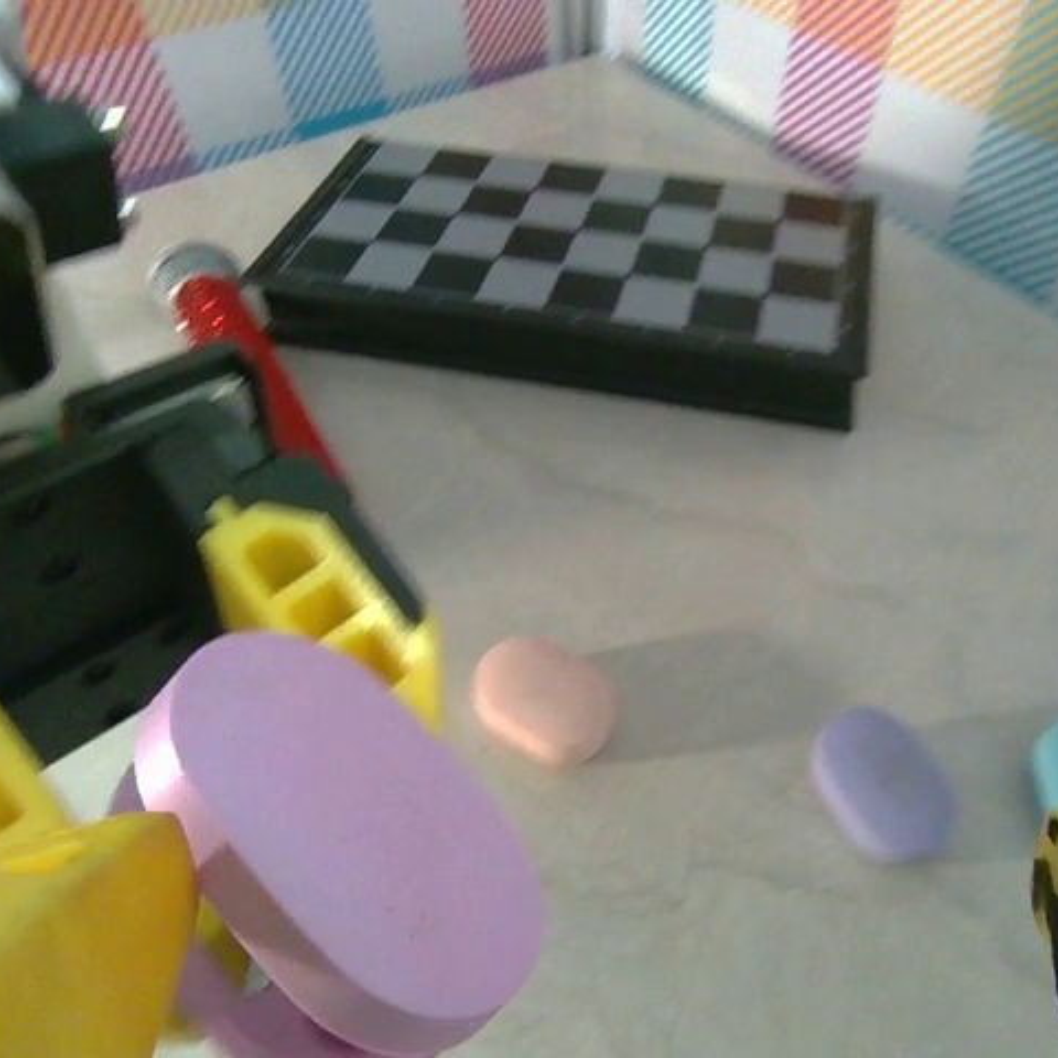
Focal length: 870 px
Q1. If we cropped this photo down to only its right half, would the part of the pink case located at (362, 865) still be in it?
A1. no

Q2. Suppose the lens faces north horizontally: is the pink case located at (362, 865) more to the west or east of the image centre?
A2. west

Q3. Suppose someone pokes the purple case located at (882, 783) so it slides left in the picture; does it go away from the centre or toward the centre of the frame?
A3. toward the centre

